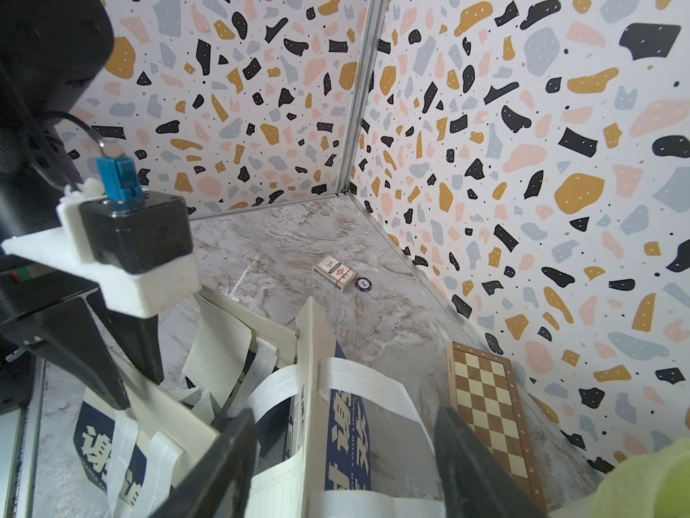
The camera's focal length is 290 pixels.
Question: Point column 371, row 243 — depth?
[A] 50.9 cm
[B] 79.1 cm
Answer: B

Question: Find the depth of point column 336, row 107.
[A] 149.5 cm
[B] 275.1 cm
[C] 81.3 cm
[D] 44.2 cm
Answer: C

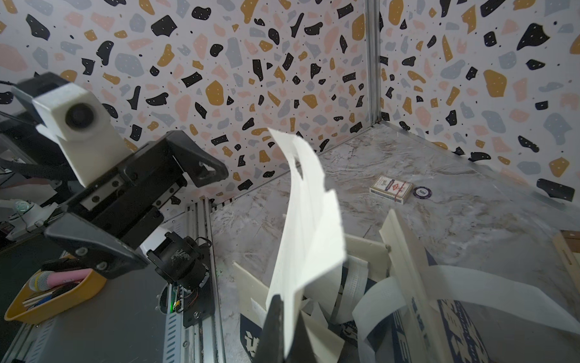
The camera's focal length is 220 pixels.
Question: Point column 346, row 184 — depth?
[A] 21.9 cm
[B] 112.3 cm
[C] 37.7 cm
[D] 65.1 cm
Answer: D

Question: Find the depth of point column 489, row 95.
[A] 50.6 cm
[B] 102.3 cm
Answer: A

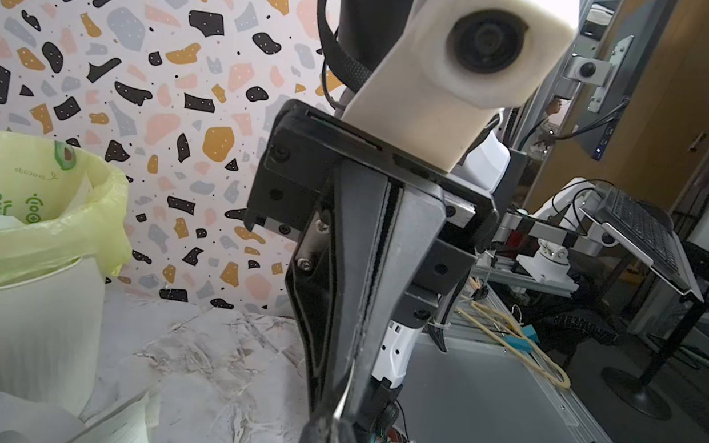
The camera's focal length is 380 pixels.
Question: Point column 141, row 188 — depth?
[A] 240.2 cm
[B] 36.3 cm
[C] 68.2 cm
[D] 128.0 cm
Answer: C

Question: Find the depth of point column 175, row 265.
[A] 17.5 cm
[B] 74.7 cm
[C] 8.5 cm
[D] 36.2 cm
Answer: B

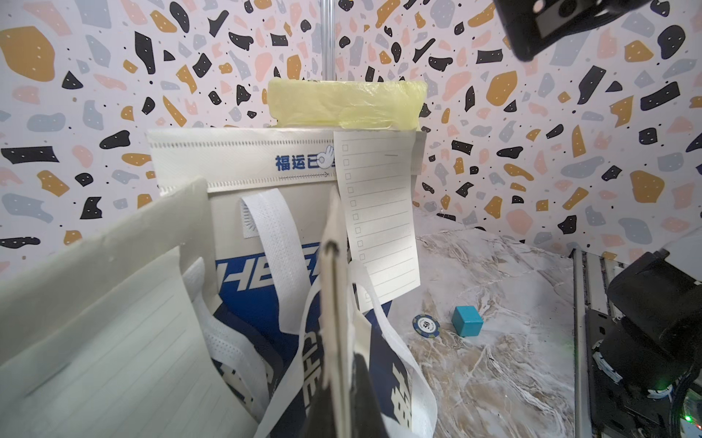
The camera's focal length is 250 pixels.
Question: Point column 296, row 314 — depth?
[A] 17.2 cm
[B] 27.3 cm
Answer: A

Question: Find the depth of point column 452, row 273.
[A] 47.5 cm
[B] 22.1 cm
Answer: A

